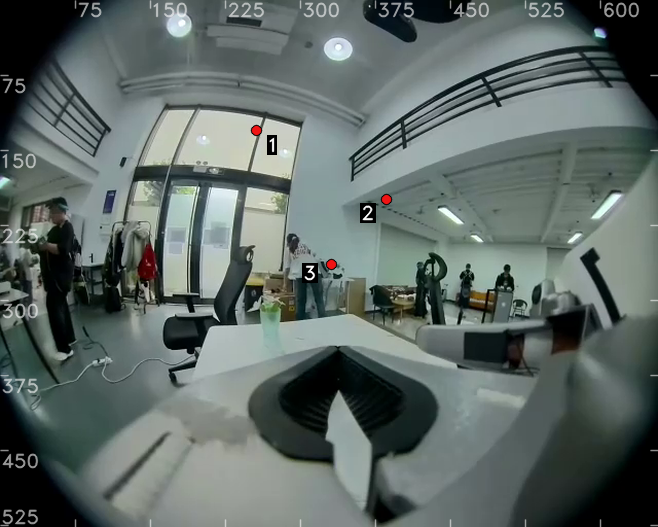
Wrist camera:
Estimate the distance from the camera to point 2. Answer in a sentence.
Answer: Point 2 sits 10.8 feet from the camera.
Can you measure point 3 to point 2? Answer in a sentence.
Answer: The segment joining point 3 and point 2 has a length of 6.4 feet.
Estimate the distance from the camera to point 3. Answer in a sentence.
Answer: In camera coordinates, point 3 has a depth of 11.1 feet.
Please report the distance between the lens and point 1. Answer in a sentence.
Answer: The depth at point 1 is 8.7 feet.
